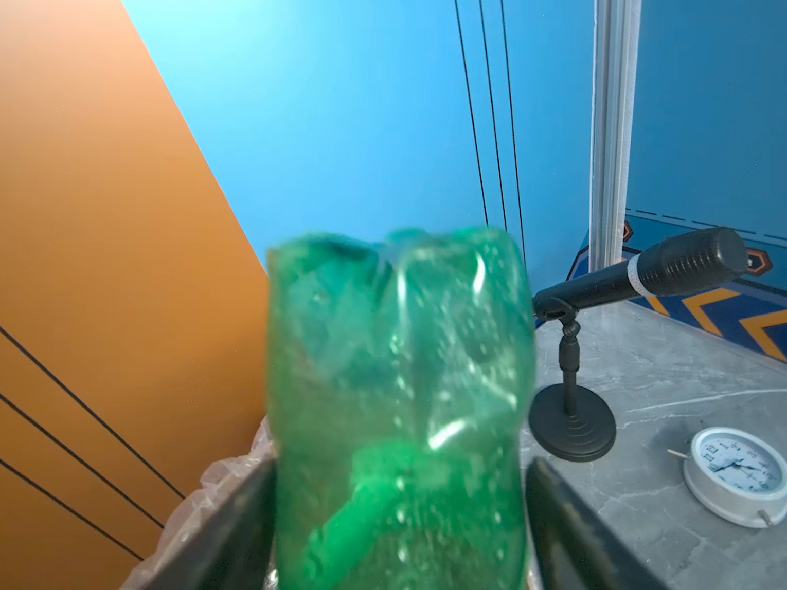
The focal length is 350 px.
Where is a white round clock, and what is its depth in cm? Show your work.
Position in the image: (736, 474)
Edge pixels: (724, 518), (754, 436)
Span in pixels = √((754 − 724)² + (518 − 436)²) = 87 px
Real span ≈ 9.3 cm
Depth = focal length × real span ÷ span in pixels = 350 × 9.3 ÷ 87 = 37.4 cm
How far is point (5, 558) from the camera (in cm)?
34.3
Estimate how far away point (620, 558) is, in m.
0.06
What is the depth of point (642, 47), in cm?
51.8
